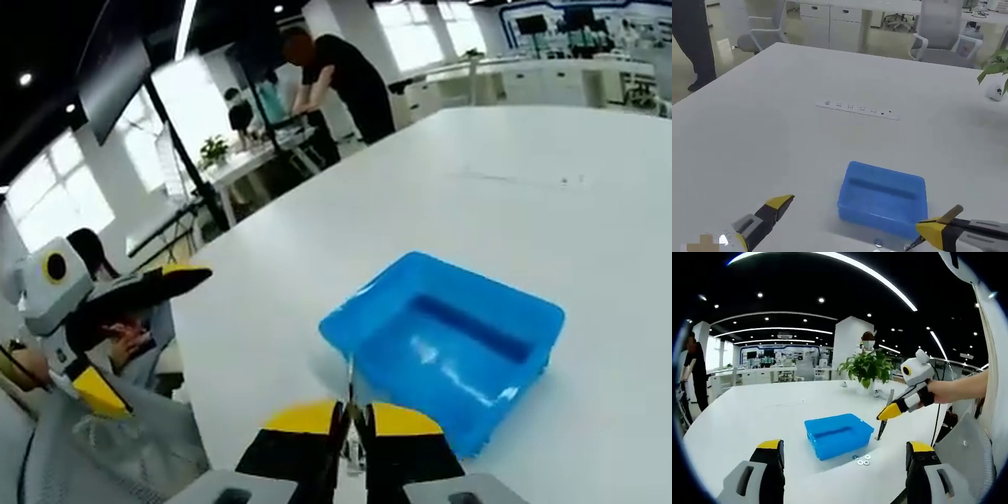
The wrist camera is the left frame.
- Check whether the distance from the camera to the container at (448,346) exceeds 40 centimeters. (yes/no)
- no
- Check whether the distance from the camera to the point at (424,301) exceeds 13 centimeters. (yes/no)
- yes
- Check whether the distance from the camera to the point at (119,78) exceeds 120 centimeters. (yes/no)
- no
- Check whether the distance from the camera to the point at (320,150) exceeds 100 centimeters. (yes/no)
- yes
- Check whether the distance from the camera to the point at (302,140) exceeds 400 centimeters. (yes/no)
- no
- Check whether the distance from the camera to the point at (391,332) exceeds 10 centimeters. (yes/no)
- yes
